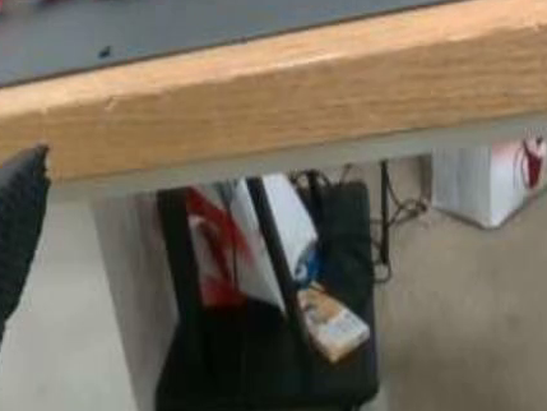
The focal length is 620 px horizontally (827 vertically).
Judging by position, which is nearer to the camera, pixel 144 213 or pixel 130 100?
pixel 130 100

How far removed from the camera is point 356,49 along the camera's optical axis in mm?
188

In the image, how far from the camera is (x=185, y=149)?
0.21 meters

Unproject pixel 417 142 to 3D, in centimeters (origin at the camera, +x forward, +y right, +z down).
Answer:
(19.7, 4.6, -1.5)

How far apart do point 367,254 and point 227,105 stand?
1.26 meters

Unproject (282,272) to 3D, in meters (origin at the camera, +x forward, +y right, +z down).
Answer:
(1.167, 0.018, 0.092)

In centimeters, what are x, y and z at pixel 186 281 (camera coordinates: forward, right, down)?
(124.0, -17.1, 11.2)

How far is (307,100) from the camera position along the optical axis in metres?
0.19

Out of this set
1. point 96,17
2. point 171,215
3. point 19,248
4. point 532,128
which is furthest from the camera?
point 171,215

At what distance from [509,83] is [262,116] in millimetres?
75

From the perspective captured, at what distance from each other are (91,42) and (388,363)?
1.10 metres

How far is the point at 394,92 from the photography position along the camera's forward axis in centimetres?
18.8

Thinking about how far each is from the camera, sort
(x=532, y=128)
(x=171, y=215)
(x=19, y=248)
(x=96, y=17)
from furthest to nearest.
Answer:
(x=171, y=215) > (x=96, y=17) > (x=532, y=128) > (x=19, y=248)

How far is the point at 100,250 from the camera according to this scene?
1.06 meters

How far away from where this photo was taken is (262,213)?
1.13m

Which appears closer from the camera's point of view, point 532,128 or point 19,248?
point 19,248

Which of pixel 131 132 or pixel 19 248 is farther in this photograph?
pixel 131 132

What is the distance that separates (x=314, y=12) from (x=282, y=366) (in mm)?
1035

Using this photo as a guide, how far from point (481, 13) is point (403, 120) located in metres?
0.04

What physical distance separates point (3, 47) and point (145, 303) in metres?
0.95

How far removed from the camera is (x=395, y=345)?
1318mm

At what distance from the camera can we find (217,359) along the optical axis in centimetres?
126.6

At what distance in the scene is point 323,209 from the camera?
5.237 ft
